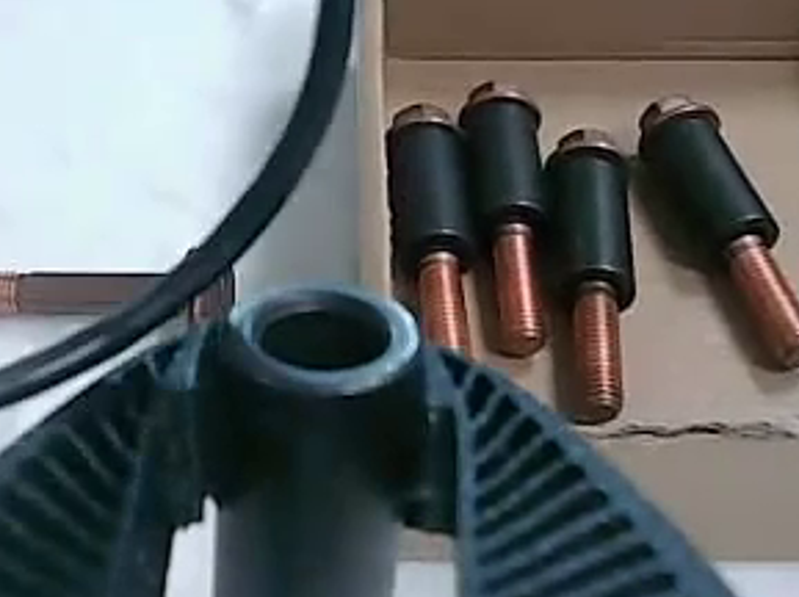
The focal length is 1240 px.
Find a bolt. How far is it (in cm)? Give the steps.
Pixel: (684, 153)
Opposite edges: (703, 248), (769, 212)
Apparent size = sqrt((769 - 703)^2 + (248 - 212)^2) = 75 px
Real size: about 1.6 cm
Distance from the camera = focal length * real size / apparent size = 1240 * 1.6 / 75 = 26.5 cm
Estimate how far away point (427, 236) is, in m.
0.28
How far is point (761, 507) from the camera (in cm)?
22.0
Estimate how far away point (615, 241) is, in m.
0.27
